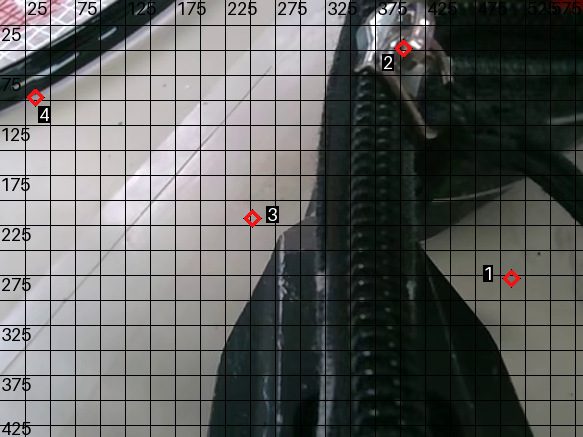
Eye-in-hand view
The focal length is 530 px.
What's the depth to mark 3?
Approx. 7.3 inches

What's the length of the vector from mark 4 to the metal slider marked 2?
Approx. 10.4 inches

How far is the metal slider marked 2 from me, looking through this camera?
Approx. 2.3 inches

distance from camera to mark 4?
Approx. 10.7 inches

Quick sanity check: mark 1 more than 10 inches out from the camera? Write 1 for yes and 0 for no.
0

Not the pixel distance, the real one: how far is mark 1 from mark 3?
Approx. 3.4 inches

